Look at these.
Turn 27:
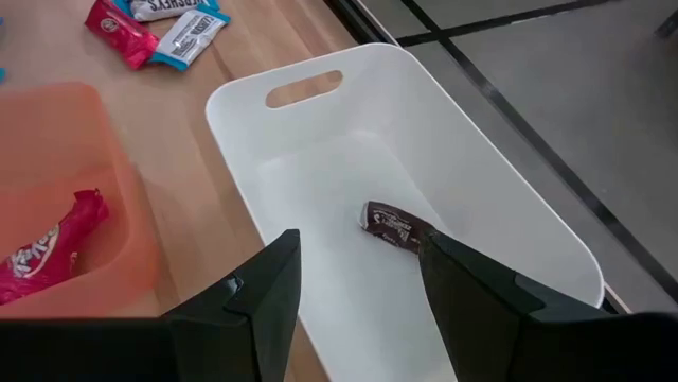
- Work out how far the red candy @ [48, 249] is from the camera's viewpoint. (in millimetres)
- approximately 190 millimeters
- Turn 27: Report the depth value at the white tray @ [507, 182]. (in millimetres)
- approximately 191 millimeters
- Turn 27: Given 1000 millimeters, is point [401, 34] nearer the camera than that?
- no
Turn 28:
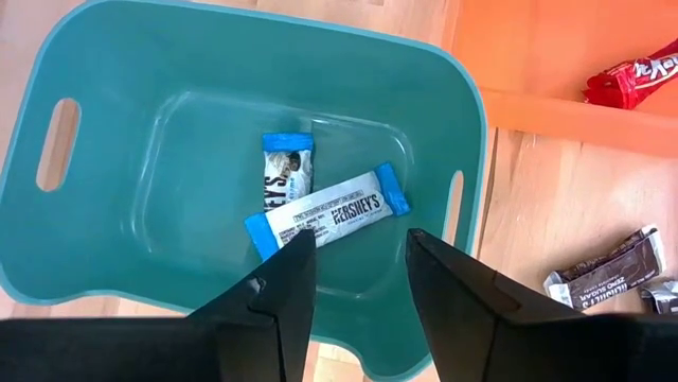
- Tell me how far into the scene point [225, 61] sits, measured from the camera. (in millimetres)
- approximately 189 millimeters
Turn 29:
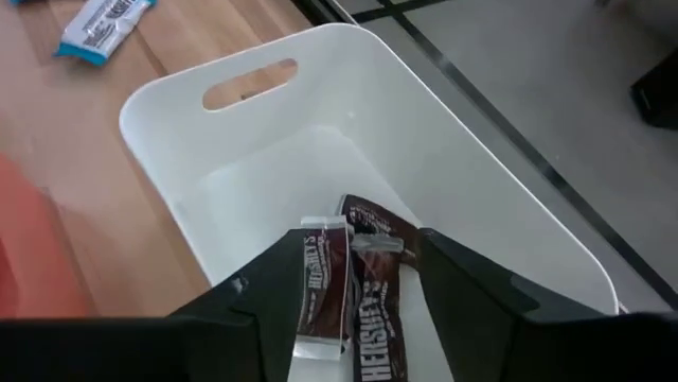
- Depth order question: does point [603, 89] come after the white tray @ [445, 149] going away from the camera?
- yes
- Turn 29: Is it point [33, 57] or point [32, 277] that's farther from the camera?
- point [33, 57]
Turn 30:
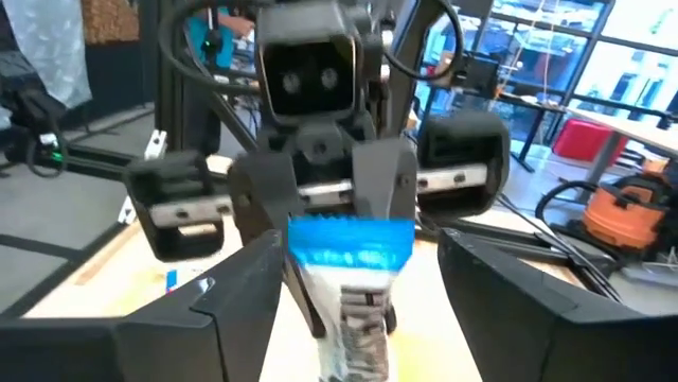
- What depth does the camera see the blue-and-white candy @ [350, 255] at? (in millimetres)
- approximately 89 millimeters
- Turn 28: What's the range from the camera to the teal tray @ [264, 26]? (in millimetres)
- approximately 157 millimeters
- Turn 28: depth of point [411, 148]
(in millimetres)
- approximately 217 millimeters
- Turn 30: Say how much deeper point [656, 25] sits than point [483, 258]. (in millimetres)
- approximately 3835 millimeters
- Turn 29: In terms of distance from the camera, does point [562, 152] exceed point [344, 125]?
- yes
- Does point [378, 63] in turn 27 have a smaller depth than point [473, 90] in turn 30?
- yes
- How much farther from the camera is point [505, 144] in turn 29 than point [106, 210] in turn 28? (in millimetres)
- 1280 millimeters
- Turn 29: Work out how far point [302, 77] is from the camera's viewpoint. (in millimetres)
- approximately 205 millimeters
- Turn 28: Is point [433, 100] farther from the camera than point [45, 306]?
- no
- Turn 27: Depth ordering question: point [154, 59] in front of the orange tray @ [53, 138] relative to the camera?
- no
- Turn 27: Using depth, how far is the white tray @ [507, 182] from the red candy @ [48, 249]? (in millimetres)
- approximately 260 millimeters
